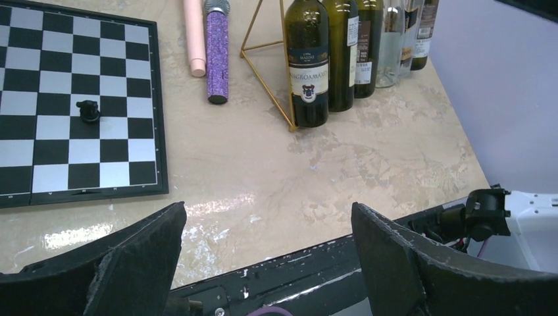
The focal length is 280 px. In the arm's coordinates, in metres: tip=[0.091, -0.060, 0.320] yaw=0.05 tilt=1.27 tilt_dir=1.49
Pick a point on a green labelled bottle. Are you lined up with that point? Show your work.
Green labelled bottle: at (306, 23)
Where the gripper would land if lowered straight down: (190, 253)
Offset right in the image ≈ 0.111 m
Offset up in the image ≈ 0.333 m
Image right, in the arm's axes = (cos(yaw), sin(yaw)) = (cos(0.05), sin(0.05)) = (0.999, 0.050)
Image up, in the arm's axes = (-sin(yaw), cos(yaw)) = (-0.050, 0.999)
Move = offset right · image right + offset up · image up = 0.111 · (0.999, 0.050) + 0.333 · (-0.050, 0.999) = (0.094, 0.338) m
New position = tip + move = (0.091, -0.060) + (0.094, 0.338) = (0.185, 0.278) m
Distance to move = √(0.094² + 0.338²) = 0.351 m
Lined up (within 0.02 m)? 0.351 ≥ 0.02, so no
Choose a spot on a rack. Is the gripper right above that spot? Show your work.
Rack: at (289, 115)
Where the gripper would land if lowered straight down: (190, 253)
Offset right in the image ≈ 0.161 m
Offset up in the image ≈ 0.275 m
Image right, in the arm's axes = (cos(yaw), sin(yaw)) = (cos(0.05), sin(0.05)) = (0.999, 0.050)
Image up, in the arm's axes = (-sin(yaw), cos(yaw)) = (-0.050, 0.999)
Move = offset right · image right + offset up · image up = 0.161 · (0.999, 0.050) + 0.275 · (-0.050, 0.999) = (0.147, 0.283) m
New position = tip + move = (0.091, -0.060) + (0.147, 0.283) = (0.238, 0.223) m
Distance to move = √(0.147² + 0.283²) = 0.319 m
Lined up (within 0.02 m)? 0.319 ≥ 0.02, so no
